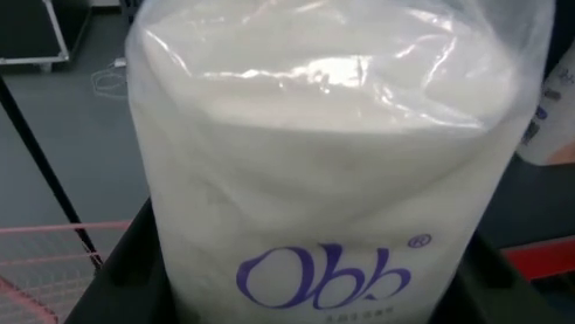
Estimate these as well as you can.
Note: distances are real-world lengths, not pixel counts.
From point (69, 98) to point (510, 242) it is 2.4 m.
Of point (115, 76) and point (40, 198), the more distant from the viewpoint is point (115, 76).
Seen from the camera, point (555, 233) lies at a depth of 0.5 m.
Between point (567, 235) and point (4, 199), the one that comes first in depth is point (567, 235).
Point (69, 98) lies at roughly 2.2 m from the camera.
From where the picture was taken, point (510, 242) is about 0.4 m away.
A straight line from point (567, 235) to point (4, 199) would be 2.0 m long.
